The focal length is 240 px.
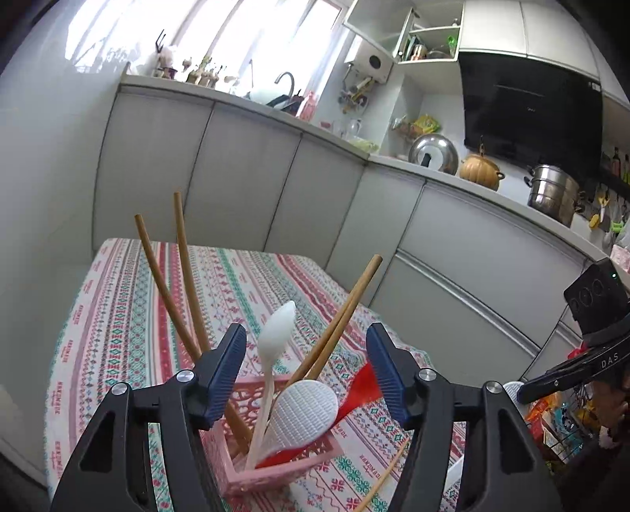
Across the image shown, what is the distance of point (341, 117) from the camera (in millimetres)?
1533

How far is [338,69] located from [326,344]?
1.881 meters

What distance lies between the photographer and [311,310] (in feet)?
1.613

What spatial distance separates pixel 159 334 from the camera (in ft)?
0.913

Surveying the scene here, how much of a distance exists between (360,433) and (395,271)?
2.772 ft

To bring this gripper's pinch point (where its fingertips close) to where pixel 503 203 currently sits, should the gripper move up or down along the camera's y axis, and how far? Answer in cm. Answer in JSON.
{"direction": "up", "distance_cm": 24.6}

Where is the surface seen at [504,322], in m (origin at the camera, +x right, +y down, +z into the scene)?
(0.654, 0.188, 0.593)

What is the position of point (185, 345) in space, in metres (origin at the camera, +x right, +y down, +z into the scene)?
(-0.069, 0.045, 0.120)

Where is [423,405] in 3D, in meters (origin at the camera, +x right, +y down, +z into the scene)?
(0.038, 0.046, 0.064)

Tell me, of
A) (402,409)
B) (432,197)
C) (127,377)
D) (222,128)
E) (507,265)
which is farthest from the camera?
(432,197)

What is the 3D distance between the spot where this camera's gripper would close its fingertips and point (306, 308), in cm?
36.2

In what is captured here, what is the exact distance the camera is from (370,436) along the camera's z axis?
24.3 cm

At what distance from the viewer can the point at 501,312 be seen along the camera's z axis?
609mm

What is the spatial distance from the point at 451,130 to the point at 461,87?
0.347 metres

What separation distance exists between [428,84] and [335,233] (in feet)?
4.515

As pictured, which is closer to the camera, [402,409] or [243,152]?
[402,409]

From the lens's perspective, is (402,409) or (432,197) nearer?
(402,409)

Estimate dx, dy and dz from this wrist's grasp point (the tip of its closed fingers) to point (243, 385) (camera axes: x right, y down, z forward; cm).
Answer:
(-4.6, 5.2, 2.6)

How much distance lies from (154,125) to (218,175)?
1.123 feet

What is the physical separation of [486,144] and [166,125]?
1617 mm

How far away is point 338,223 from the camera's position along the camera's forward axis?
128.9 centimetres

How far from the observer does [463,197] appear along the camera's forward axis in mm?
750

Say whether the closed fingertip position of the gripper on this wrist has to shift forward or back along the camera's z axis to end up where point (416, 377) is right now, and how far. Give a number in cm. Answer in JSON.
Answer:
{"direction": "back", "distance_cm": 5.7}

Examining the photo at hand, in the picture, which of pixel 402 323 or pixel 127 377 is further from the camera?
pixel 402 323

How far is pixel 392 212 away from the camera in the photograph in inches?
40.80

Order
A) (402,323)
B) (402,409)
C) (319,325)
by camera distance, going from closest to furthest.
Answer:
(402,409) → (319,325) → (402,323)

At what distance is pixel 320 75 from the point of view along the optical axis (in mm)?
1380
